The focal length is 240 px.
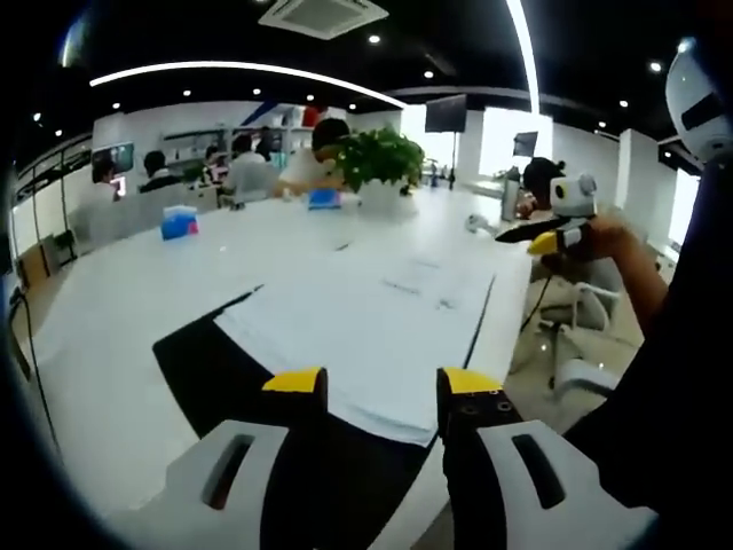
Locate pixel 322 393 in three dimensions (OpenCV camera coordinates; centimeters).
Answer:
(-2.4, 5.5, 9.4)

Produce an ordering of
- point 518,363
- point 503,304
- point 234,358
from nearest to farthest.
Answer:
1. point 234,358
2. point 503,304
3. point 518,363

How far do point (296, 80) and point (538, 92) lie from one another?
5028 millimetres

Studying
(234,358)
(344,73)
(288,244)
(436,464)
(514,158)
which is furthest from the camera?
(344,73)

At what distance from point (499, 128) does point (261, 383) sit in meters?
5.711

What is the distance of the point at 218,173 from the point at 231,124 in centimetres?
258.8

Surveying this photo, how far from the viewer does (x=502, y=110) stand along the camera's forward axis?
3.941 metres

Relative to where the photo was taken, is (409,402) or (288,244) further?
(288,244)

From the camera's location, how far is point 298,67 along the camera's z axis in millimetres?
3221

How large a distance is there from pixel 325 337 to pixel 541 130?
5.793m

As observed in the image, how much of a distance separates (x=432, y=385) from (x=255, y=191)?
7.852 feet

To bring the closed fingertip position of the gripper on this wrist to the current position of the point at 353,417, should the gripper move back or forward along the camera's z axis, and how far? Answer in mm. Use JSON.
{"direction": "forward", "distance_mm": 52}

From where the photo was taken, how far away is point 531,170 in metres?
0.837

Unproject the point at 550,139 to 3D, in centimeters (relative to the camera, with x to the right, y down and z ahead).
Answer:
(366.7, -274.5, 363.6)

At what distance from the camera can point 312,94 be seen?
472.5 cm

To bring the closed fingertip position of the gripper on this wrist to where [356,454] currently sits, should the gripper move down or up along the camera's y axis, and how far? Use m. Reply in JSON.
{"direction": "down", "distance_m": 0.092}

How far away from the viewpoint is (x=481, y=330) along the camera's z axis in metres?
0.293

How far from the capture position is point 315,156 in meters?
1.288

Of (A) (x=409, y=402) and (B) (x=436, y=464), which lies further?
(A) (x=409, y=402)

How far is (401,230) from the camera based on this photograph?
680mm

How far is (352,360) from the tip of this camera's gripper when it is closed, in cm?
12.6

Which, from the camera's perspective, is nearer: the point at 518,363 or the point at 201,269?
the point at 201,269

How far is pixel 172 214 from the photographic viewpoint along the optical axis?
542 mm

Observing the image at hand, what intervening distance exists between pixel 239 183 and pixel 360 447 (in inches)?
95.69

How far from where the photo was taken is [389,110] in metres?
5.308

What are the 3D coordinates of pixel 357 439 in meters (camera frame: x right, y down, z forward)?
(-0.016, 0.136, 0.158)

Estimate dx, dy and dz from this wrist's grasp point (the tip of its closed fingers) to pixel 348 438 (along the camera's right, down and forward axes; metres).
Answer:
(-0.021, 0.085, 0.034)
